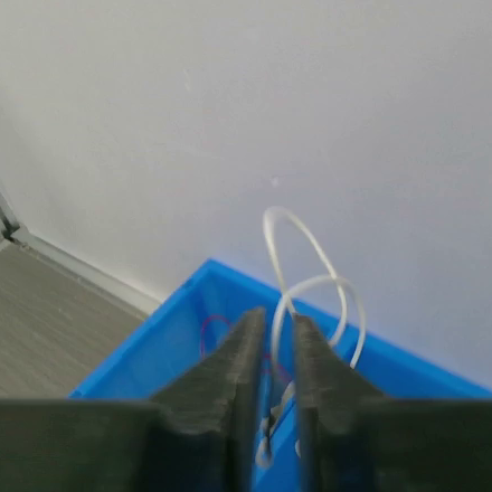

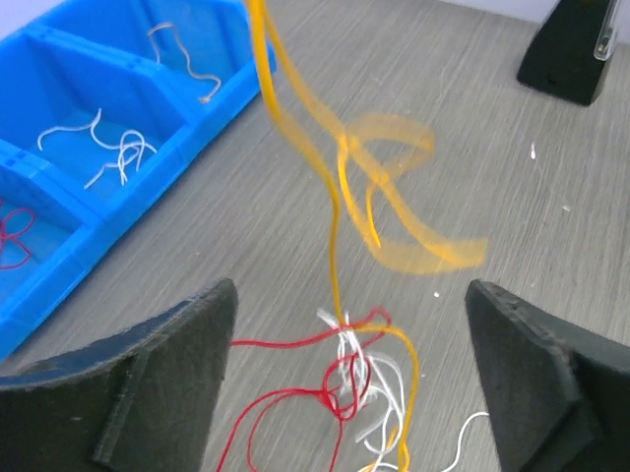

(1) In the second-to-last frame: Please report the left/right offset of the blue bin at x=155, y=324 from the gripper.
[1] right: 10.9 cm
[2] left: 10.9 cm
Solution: 2
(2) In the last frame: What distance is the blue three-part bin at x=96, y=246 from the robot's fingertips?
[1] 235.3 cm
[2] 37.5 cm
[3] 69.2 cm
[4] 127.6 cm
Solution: 2
